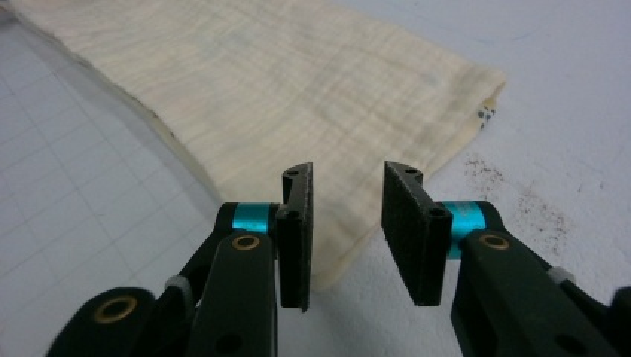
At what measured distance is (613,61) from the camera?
0.616 ft

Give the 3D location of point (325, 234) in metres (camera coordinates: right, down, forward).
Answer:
(0.004, 0.024, 0.136)

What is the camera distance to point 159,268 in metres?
0.131

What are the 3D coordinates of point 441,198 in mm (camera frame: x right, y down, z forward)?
(56, 9, 143)

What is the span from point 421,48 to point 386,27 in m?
0.025

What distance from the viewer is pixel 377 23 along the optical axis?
18.5 cm

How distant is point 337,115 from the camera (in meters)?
0.172

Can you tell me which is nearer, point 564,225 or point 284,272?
point 284,272

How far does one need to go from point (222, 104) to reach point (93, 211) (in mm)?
82

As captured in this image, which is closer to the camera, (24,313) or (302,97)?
(24,313)

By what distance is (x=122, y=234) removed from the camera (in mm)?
140

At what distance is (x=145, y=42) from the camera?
216 mm

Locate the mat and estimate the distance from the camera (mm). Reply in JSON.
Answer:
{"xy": [286, 98], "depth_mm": 181}

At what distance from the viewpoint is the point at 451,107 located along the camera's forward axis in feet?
0.498

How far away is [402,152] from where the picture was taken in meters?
0.152

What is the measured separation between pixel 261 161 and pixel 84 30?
0.181 meters

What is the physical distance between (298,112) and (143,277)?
107 millimetres
